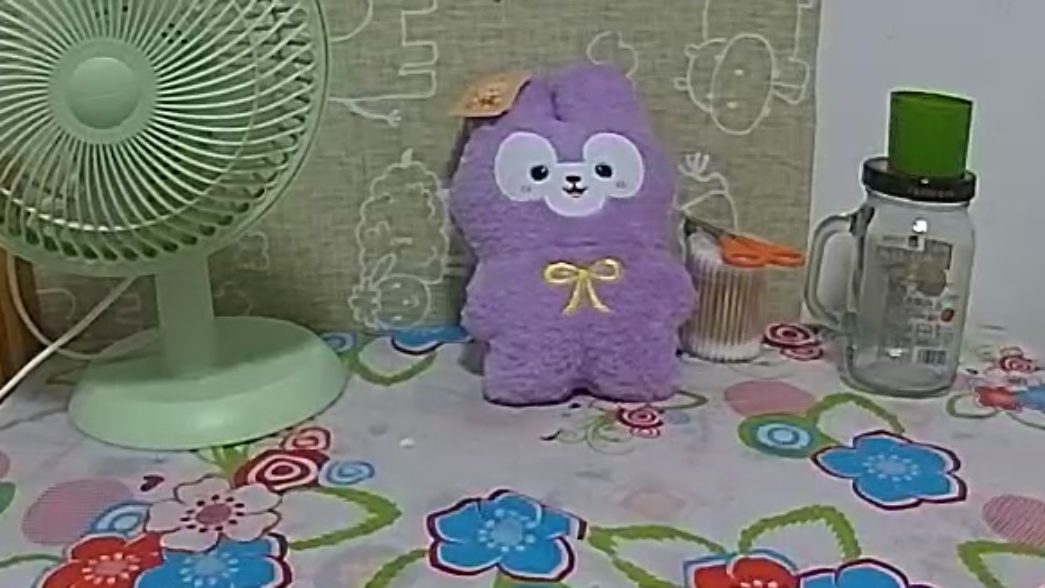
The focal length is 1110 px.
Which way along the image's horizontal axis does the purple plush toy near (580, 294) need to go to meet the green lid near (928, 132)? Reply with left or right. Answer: right
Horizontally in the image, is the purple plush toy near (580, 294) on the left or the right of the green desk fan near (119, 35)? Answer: right
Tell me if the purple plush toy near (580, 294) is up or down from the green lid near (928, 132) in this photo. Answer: down
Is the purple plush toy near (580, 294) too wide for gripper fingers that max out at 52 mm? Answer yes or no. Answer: yes
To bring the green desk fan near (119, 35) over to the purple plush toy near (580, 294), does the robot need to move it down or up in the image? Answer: down
